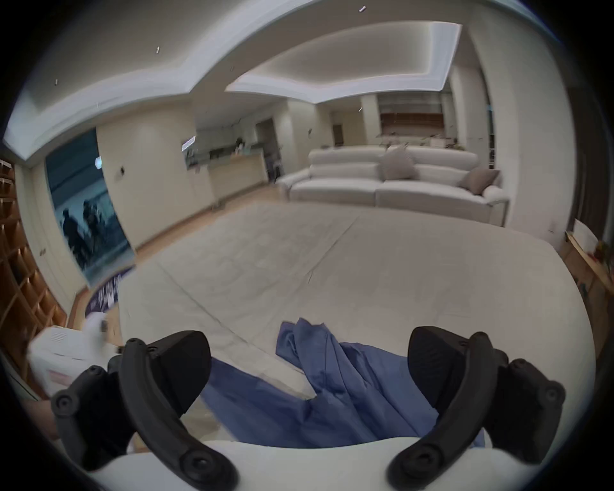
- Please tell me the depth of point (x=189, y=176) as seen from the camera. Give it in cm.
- Around 274.0 cm.
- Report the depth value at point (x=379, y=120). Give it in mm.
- Roughly 4256 mm from the viewpoint.
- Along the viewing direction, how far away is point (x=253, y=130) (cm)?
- Roughly 497.6 cm from the viewpoint.
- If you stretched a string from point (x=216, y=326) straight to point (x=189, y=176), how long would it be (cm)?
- ~338.8 cm
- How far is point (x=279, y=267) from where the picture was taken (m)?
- The camera is 0.560 m from point (x=279, y=267).
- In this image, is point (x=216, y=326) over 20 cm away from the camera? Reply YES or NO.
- YES.
